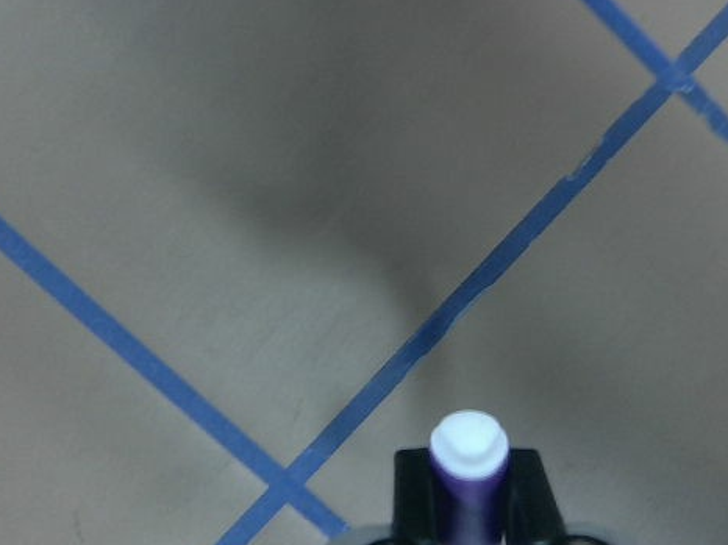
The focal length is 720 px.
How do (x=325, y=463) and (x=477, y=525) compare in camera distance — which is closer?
(x=477, y=525)

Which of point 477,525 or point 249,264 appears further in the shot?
point 249,264

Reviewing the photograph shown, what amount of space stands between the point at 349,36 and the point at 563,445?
7.80 inches

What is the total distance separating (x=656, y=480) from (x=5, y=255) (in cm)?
29.2

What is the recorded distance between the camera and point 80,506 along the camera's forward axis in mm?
312

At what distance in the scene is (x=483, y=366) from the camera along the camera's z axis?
31.2cm

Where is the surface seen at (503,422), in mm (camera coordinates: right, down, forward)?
(61, 65, 315)

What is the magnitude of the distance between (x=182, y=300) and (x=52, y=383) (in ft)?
0.20

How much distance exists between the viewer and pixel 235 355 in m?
0.31

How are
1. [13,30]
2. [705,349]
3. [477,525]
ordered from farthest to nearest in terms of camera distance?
[705,349], [13,30], [477,525]

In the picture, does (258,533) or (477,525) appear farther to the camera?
(258,533)

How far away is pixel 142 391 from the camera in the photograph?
30.9 cm

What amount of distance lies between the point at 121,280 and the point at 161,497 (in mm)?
92

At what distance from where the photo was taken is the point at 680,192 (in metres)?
0.31

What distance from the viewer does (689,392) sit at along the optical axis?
31.6 cm

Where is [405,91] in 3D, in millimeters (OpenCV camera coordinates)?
(17, -76, 300)

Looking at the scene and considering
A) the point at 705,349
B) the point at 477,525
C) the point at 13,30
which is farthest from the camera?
the point at 705,349

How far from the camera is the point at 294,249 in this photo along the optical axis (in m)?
0.30

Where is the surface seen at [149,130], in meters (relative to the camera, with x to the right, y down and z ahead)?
(-0.087, -0.058, 0.298)

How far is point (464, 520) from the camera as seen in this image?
12.8 cm

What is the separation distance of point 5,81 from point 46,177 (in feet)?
0.13

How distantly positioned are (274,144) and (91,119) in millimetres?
73

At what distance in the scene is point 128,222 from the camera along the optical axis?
30.2 cm
